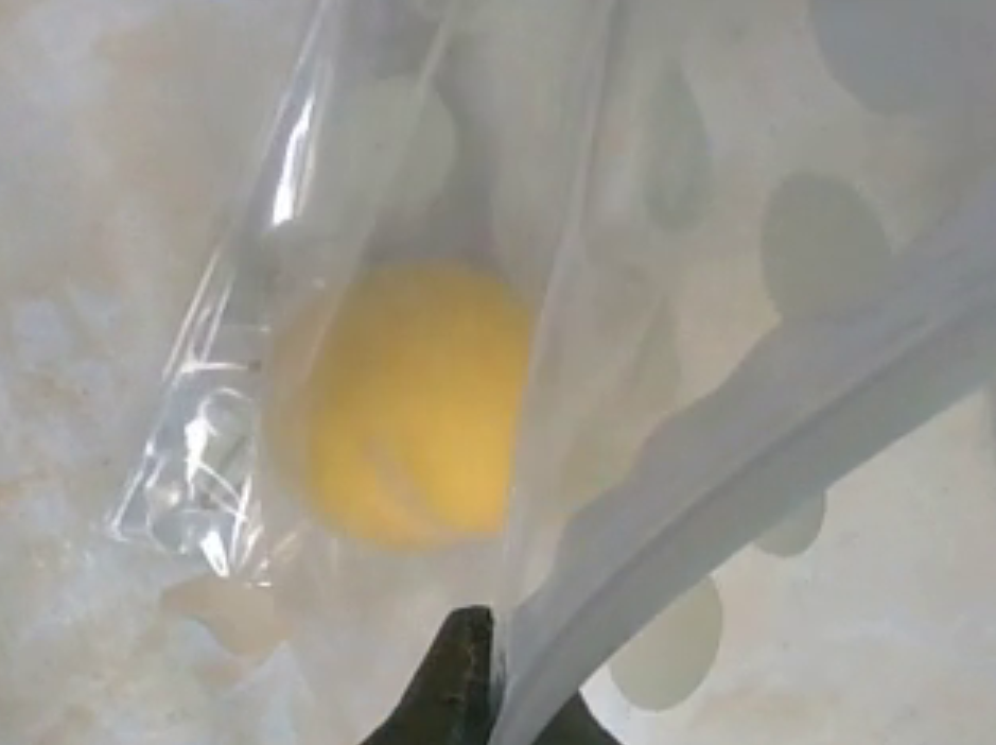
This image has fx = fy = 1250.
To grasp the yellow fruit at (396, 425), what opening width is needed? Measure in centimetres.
Roughly 5.8 cm

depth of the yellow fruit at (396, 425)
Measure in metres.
Roughly 0.289 m

